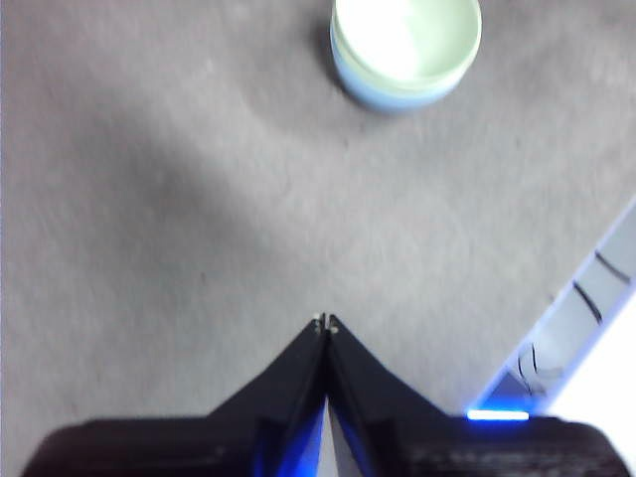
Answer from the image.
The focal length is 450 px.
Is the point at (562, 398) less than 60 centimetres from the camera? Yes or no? Yes.
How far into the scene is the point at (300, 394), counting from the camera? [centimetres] 8.7 centimetres.
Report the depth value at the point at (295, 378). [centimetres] 9.2 centimetres.
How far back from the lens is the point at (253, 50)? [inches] 19.2 inches.
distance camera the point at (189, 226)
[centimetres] 42.9 centimetres.
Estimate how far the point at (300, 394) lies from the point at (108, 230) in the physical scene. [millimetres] 389 millimetres.
